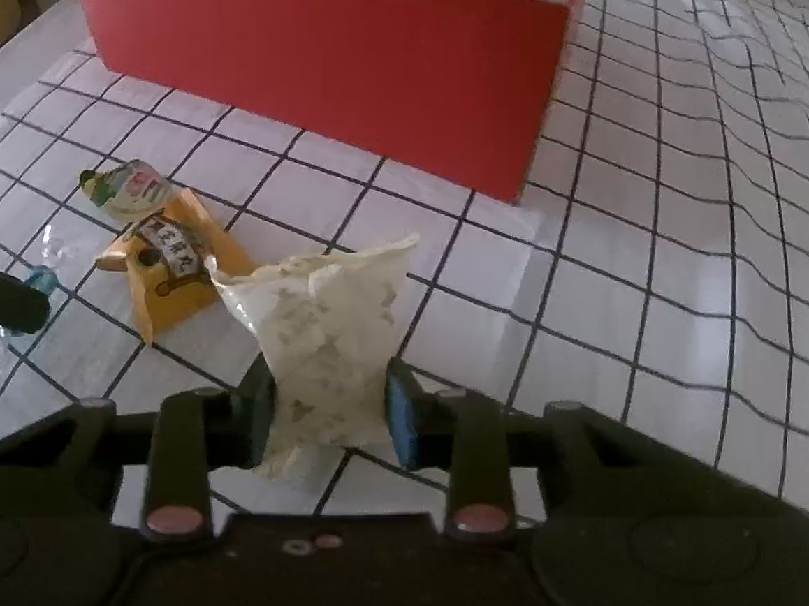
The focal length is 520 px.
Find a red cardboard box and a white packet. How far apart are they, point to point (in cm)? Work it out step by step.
Red cardboard box: at (405, 17), depth ~ 18.3 cm
White packet: at (320, 320), depth ~ 14.0 cm
Offset in the image plane ~ 11.1 cm
Depth offset = 18.3 - 14.0 = 4.3 cm
Distance = sqrt(offset in the image plane**2 + depth offset**2) = sqrt(11.1**2 + 4.3**2) = 11.9 cm
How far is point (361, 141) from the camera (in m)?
0.261
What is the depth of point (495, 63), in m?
0.181
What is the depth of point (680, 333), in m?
0.193
